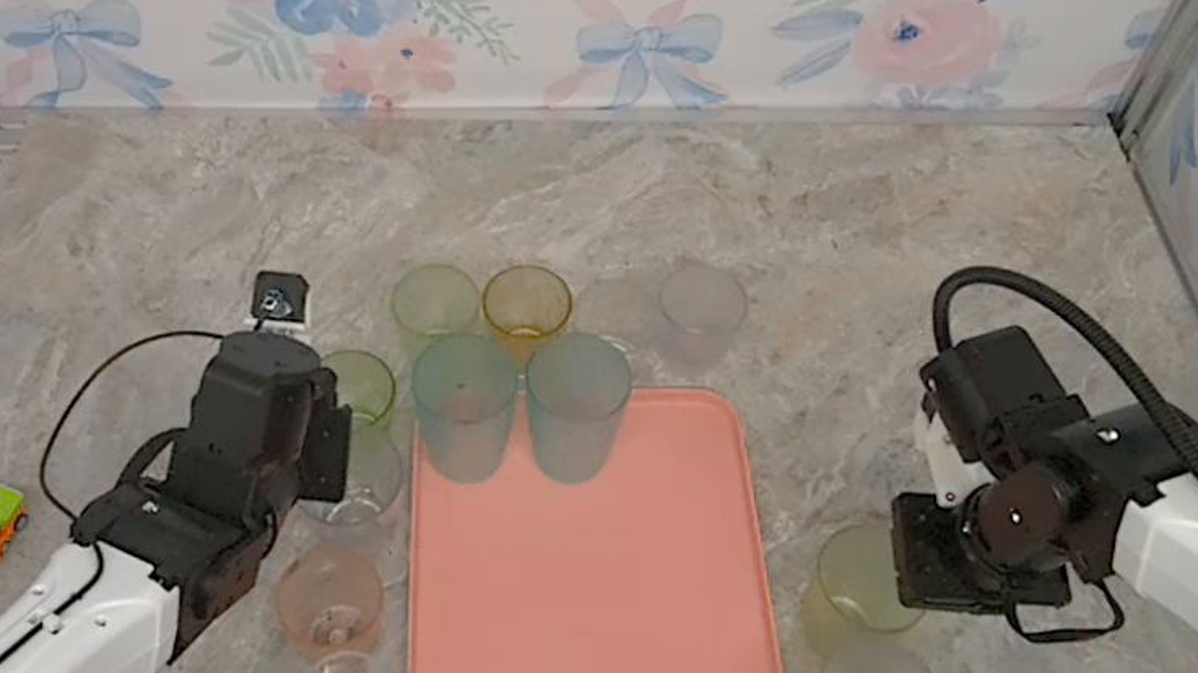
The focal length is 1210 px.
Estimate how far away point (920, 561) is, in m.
0.750
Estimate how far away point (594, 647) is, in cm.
88.4
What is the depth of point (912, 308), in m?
1.101
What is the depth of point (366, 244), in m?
1.152
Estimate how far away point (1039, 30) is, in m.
1.213
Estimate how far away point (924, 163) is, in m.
1.219
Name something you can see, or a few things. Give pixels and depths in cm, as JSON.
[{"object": "clear textured cup", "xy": [707, 299], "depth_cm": 100.9}, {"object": "bright green glass", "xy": [364, 377], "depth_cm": 96.5}, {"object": "pink tinted glass", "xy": [330, 605], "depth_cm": 90.7}, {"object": "amber yellow cup", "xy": [545, 298], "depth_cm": 103.7}]
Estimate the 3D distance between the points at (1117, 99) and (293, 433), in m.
1.017
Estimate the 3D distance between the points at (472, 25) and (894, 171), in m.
0.444
